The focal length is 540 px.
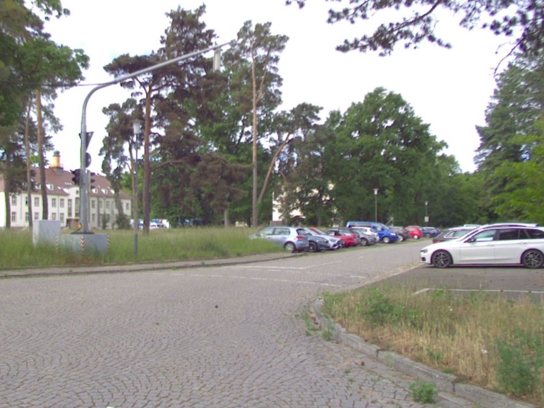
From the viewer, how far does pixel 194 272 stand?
1879cm

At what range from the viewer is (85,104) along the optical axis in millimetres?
19619

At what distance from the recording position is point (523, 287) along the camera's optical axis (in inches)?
553

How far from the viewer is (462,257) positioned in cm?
2073

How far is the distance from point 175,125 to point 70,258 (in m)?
16.1

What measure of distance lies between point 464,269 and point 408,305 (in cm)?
1408

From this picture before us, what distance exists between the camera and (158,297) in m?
11.4

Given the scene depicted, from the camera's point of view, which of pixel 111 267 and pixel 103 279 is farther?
pixel 111 267

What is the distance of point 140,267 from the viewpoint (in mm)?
19522

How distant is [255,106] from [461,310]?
50439 millimetres

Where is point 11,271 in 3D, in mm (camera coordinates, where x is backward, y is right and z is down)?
(-16810, -8573, 2149)

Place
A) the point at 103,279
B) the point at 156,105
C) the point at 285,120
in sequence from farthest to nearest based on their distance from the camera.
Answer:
1. the point at 285,120
2. the point at 156,105
3. the point at 103,279

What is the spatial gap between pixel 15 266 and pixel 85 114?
20.2 feet

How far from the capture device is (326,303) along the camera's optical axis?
10111mm

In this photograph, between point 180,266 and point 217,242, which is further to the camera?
point 217,242

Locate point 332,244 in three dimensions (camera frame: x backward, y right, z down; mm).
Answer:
(-35536, 3667, 2496)

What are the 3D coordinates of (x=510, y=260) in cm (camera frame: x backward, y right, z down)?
(-2020, 801, 187)

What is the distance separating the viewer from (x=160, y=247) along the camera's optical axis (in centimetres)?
2253

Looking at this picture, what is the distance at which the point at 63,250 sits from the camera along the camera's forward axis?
18.4 m

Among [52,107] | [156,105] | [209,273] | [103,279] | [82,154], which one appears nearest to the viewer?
[103,279]

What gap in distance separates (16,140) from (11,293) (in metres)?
10.6

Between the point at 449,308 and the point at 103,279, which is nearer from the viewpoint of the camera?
the point at 449,308

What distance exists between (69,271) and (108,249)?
7.35ft
